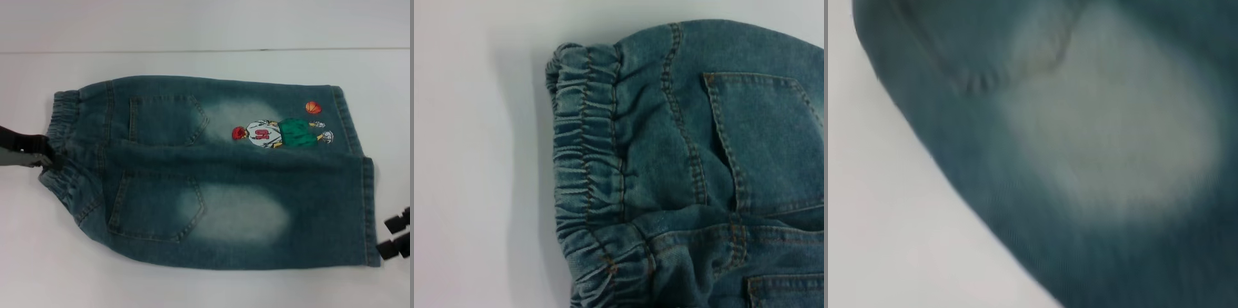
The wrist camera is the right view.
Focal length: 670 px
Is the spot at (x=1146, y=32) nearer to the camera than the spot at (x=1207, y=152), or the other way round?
Looks like the spot at (x=1207, y=152).
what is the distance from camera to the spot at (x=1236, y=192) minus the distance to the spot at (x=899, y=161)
Roughly -11.9 centimeters.
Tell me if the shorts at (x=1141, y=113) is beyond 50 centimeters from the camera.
no
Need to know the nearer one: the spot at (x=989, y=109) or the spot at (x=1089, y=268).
the spot at (x=1089, y=268)
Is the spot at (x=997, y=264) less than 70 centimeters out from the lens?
yes
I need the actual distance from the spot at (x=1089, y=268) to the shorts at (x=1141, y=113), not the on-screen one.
They're about 8.1 centimeters apart.
